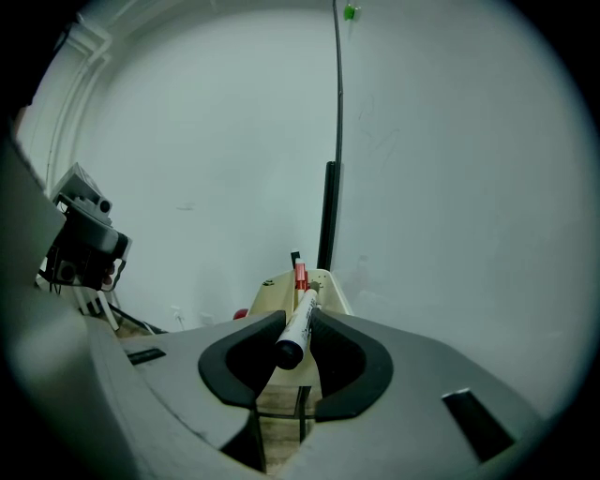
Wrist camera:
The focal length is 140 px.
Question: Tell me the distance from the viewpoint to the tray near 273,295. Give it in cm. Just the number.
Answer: 18.1

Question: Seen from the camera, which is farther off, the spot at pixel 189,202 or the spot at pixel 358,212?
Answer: spot at pixel 189,202

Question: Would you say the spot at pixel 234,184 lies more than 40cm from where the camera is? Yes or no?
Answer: yes

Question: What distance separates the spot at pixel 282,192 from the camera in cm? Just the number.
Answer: 56.6

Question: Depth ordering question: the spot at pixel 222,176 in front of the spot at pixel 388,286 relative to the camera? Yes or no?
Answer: no

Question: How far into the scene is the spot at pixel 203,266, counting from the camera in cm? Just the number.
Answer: 60.8

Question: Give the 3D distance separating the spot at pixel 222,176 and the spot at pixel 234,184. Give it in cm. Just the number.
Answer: 7.1

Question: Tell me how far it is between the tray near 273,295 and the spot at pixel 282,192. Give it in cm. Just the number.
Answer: 47.2

